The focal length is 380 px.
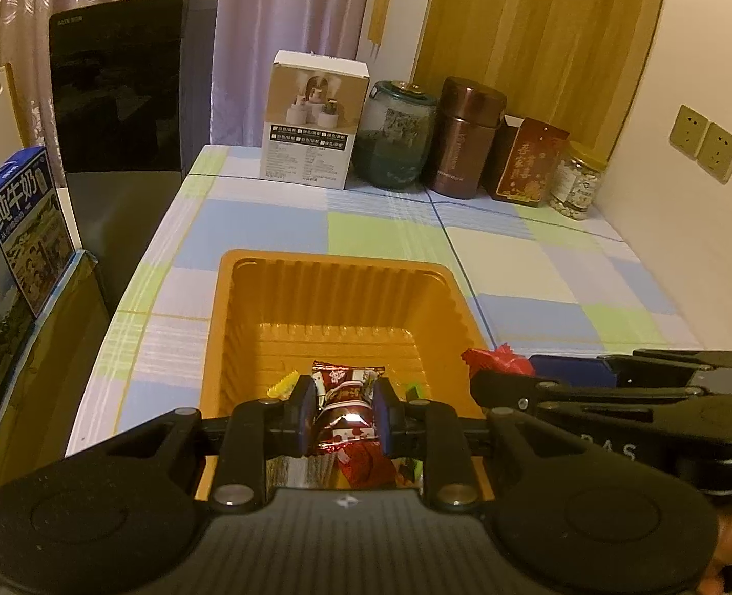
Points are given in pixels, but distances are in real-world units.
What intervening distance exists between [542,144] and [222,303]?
597mm

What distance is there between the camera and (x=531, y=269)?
0.523 m

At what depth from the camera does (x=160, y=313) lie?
0.329m

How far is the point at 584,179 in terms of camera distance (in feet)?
2.108

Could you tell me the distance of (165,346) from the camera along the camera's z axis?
0.303 metres

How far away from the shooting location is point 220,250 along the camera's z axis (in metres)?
0.413

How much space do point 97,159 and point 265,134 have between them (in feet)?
1.526

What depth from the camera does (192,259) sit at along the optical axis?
391 millimetres

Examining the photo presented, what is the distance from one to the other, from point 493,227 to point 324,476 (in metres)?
0.485

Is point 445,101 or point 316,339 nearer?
point 316,339

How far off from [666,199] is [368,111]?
611mm

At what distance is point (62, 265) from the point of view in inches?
25.75

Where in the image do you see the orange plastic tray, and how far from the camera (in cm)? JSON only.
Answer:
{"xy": [233, 316], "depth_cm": 28.2}

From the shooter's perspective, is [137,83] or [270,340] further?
[137,83]

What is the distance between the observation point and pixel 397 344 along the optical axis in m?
0.370

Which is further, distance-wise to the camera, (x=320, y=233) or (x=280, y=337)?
(x=320, y=233)

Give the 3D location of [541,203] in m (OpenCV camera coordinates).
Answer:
(0.363, -0.191, 0.712)

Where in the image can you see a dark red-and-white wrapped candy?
(346,404)

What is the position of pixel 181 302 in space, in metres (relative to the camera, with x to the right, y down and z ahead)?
(-0.180, 0.005, 0.344)
